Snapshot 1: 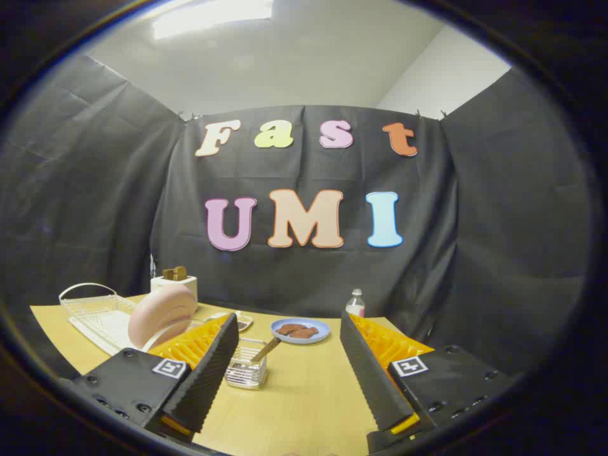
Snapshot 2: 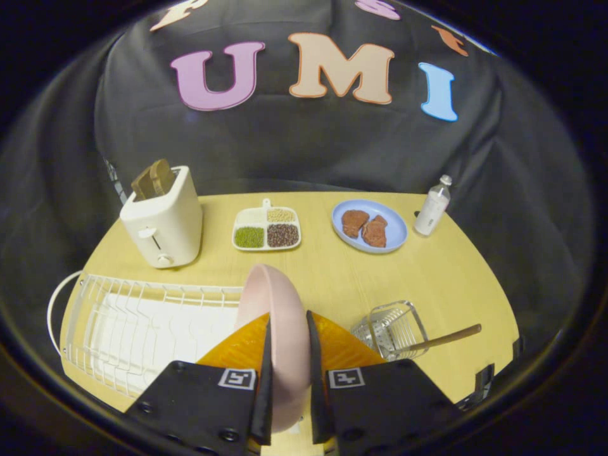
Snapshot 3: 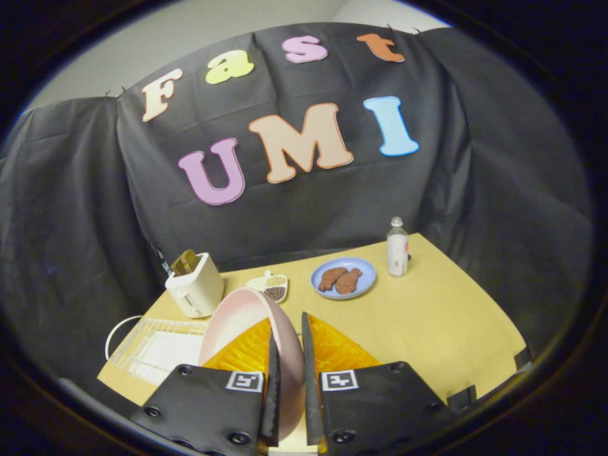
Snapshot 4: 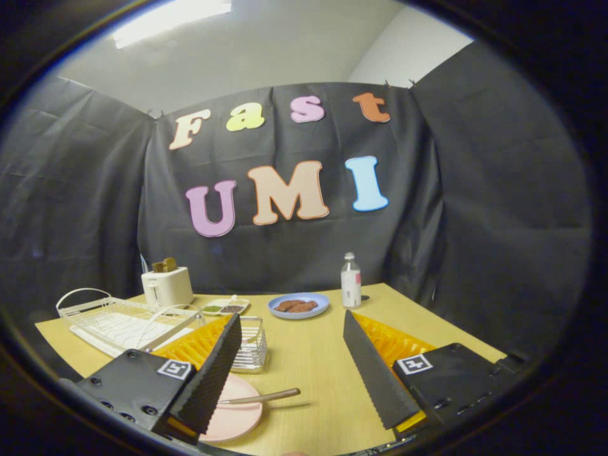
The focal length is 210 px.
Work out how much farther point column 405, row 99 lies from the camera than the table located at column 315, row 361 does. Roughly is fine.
0.57m.
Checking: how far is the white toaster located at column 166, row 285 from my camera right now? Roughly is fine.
0.54m.
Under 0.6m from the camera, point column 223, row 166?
No.
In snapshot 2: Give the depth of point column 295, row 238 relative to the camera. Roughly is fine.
0.46m.
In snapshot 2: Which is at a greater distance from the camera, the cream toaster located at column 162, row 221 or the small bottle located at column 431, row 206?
The small bottle.
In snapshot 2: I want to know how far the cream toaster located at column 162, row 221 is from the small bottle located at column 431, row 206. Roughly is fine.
0.58m.
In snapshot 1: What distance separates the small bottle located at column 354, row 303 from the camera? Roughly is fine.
0.58m.
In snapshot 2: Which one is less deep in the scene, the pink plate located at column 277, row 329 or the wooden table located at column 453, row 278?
The pink plate.
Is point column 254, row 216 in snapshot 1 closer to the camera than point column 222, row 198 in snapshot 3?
No.
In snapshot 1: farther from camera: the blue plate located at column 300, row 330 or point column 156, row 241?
Point column 156, row 241.
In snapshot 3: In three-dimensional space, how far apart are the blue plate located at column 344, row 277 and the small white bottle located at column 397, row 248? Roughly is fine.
0.19m.
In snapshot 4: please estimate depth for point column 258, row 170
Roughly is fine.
0.99m.
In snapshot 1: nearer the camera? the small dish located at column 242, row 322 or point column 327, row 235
The small dish located at column 242, row 322.
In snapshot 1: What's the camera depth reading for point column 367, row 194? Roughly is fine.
0.99m.
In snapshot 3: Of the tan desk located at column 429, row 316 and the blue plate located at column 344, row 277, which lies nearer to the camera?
The tan desk.
